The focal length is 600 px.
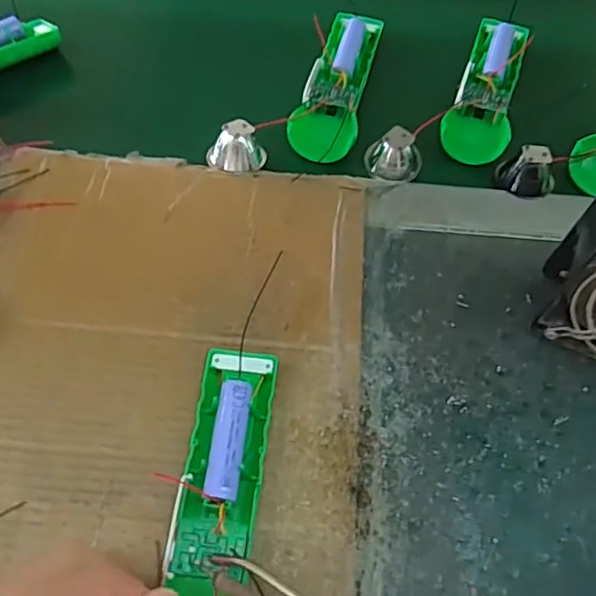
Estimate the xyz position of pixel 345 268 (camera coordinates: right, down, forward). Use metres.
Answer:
(0.032, -0.020, 0.398)

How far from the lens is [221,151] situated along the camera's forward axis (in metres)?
0.420

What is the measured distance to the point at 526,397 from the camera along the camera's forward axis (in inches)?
14.51

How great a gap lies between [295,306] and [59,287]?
0.152 m

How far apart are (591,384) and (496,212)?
130 millimetres

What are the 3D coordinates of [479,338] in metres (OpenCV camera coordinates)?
(0.117, 0.026, 0.386)

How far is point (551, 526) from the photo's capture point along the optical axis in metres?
0.339

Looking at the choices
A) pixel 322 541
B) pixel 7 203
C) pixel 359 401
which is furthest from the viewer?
pixel 7 203

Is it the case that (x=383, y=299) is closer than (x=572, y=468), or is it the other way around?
(x=572, y=468)

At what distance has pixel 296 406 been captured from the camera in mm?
357

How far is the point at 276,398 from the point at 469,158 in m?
0.223

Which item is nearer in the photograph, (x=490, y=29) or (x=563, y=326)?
(x=563, y=326)

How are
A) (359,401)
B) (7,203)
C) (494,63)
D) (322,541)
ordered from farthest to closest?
(494,63) → (7,203) → (359,401) → (322,541)

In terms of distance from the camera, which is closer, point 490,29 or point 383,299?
point 383,299

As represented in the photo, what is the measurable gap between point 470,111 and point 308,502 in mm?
313

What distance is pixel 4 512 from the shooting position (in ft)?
1.066

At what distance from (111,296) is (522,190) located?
29.6 centimetres

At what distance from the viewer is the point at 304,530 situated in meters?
0.329

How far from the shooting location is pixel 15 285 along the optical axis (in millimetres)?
384

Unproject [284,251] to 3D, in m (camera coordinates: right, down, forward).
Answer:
(-0.009, -0.031, 0.403)

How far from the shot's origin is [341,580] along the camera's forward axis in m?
0.318

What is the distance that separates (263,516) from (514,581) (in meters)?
0.142

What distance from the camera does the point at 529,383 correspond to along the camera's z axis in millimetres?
373
